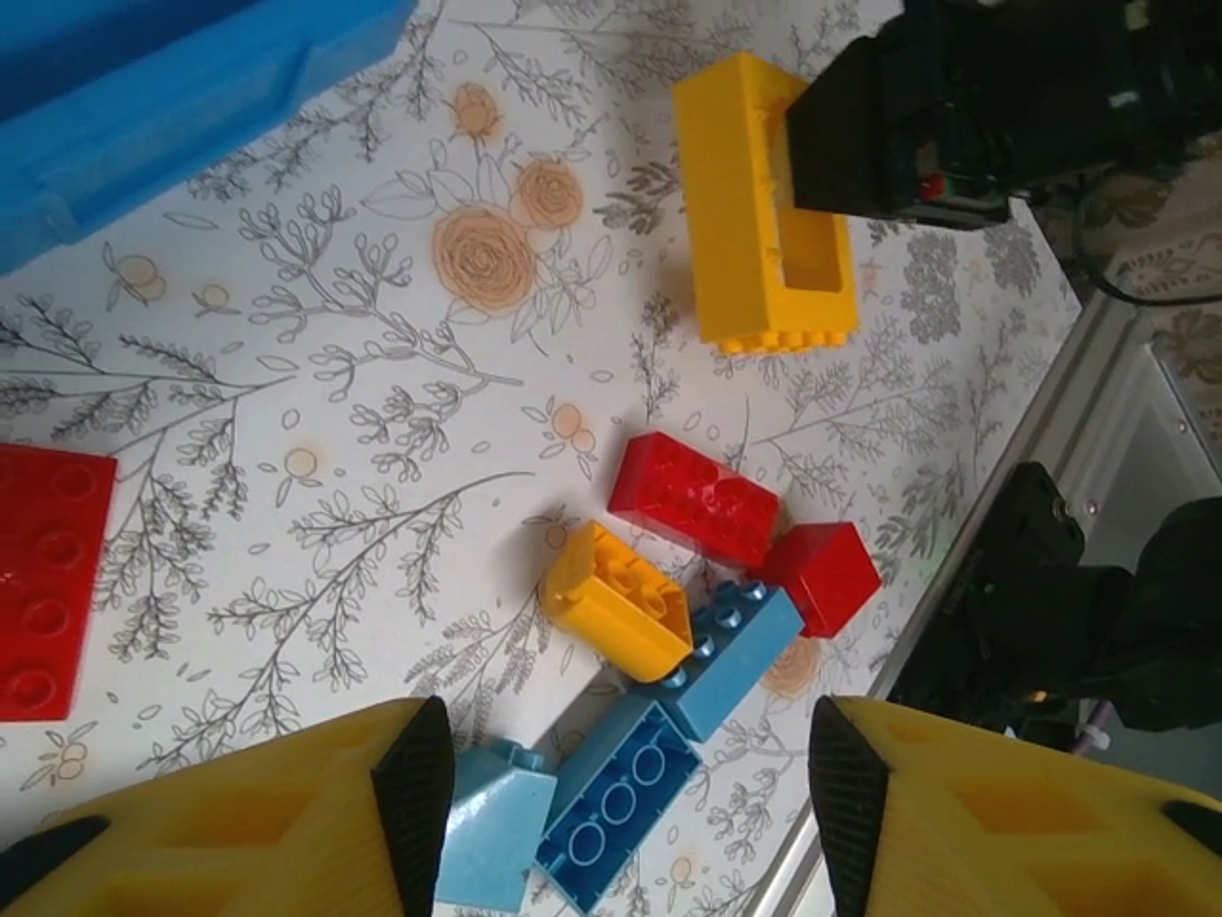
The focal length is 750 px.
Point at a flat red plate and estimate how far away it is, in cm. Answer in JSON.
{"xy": [48, 575], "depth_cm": 17.4}
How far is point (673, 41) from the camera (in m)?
0.329
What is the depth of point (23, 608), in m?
0.170
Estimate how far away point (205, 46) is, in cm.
17.3
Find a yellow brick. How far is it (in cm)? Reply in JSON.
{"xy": [615, 598], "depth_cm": 23.7}
